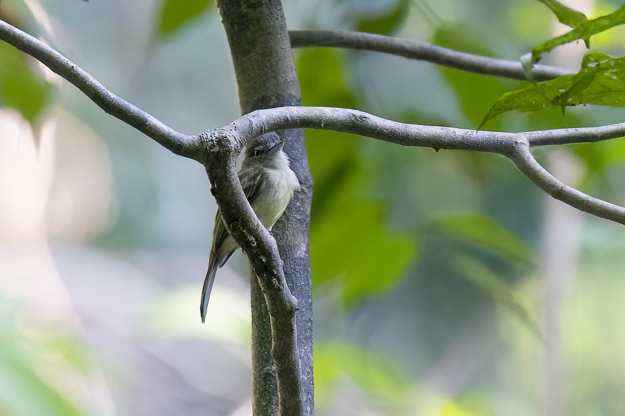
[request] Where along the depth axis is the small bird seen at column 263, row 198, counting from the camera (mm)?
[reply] About 600 mm
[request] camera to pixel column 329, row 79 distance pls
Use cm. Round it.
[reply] About 58 cm
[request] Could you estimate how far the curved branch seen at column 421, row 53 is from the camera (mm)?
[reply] About 588 mm
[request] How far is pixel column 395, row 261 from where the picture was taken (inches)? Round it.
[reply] About 23 in
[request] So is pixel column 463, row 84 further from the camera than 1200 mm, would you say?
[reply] No
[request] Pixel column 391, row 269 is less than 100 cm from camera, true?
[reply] Yes
